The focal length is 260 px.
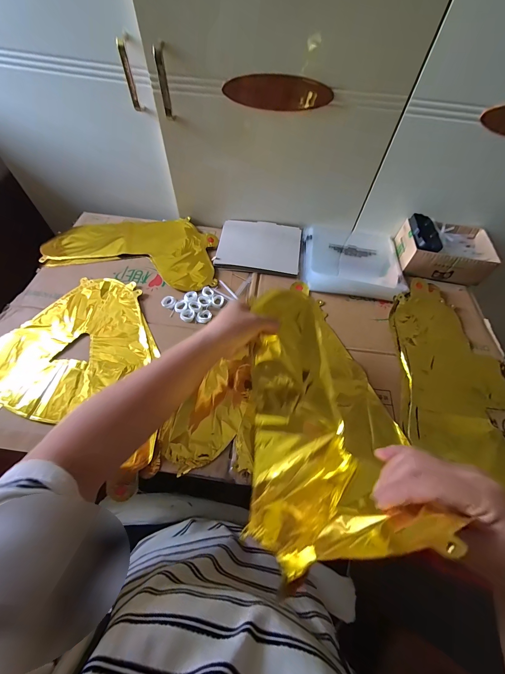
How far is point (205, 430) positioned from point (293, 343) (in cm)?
20.0

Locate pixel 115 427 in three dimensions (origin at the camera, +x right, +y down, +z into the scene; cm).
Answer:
(-14.9, 9.9, 28.6)

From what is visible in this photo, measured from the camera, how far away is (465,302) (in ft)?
1.953

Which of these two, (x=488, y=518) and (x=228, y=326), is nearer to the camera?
(x=488, y=518)

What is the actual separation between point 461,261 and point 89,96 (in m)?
1.253

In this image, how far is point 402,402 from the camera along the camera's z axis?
46.3cm

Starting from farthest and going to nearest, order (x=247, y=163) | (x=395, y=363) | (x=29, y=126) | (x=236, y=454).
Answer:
(x=29, y=126)
(x=247, y=163)
(x=395, y=363)
(x=236, y=454)

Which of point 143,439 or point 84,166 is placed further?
point 84,166

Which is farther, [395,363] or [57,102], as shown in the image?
[57,102]

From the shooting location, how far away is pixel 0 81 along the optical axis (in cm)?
70.1

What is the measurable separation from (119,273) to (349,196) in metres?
0.571

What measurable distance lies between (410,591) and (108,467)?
72.4 cm

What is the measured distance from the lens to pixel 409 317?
0.557 metres

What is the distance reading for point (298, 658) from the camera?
0.214 metres

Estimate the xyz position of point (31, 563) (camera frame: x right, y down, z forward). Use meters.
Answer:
(-0.170, 0.174, 0.202)

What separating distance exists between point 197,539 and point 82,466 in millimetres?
242

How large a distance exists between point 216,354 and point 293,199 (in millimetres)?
526

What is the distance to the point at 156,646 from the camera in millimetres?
189

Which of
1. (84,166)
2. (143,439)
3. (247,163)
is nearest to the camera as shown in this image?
(143,439)

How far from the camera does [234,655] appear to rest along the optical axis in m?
0.199

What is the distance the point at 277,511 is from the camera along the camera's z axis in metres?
0.319

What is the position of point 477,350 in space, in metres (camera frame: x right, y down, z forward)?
(0.456, 0.028, 0.531)

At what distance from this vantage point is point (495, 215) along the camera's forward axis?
0.689 meters
